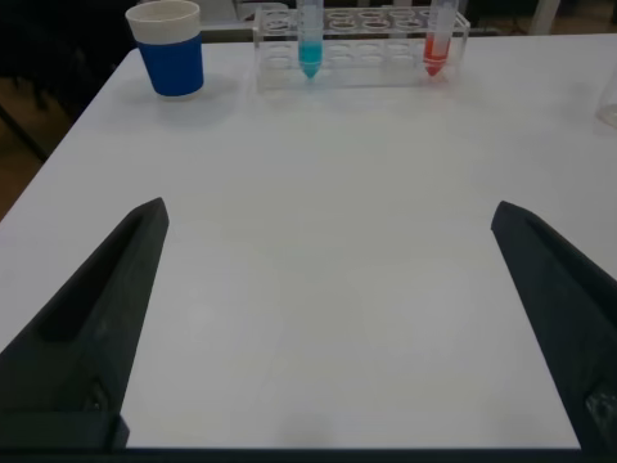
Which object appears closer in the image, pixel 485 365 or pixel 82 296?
pixel 82 296

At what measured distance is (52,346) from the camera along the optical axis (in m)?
0.082

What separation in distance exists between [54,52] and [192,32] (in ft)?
3.779

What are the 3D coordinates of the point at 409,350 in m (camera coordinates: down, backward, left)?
(0.071, -0.248, -0.060)

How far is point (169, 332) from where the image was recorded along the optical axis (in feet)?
0.842

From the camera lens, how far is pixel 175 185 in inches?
14.31

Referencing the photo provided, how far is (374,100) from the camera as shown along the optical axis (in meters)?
0.476

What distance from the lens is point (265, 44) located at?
53.0cm

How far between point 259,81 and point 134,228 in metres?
0.415

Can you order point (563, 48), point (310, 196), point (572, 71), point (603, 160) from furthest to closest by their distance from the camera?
point (563, 48)
point (572, 71)
point (603, 160)
point (310, 196)

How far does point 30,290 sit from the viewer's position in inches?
11.06

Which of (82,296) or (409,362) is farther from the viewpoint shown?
(409,362)

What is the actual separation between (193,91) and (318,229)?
10.53 inches

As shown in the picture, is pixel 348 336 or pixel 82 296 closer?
pixel 82 296

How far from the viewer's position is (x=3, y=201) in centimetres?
148.2

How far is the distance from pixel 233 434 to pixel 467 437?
120 millimetres

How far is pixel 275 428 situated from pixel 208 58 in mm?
505

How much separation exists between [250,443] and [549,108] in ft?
1.506

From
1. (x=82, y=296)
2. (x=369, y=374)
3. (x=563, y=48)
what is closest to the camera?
(x=82, y=296)

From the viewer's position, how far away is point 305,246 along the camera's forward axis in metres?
0.310

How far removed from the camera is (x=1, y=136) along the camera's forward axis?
180.0 cm

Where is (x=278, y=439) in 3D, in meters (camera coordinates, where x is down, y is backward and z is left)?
(0.106, -0.212, 0.016)

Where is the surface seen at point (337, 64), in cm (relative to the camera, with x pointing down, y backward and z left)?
(-19.6, -48.9, -3.4)
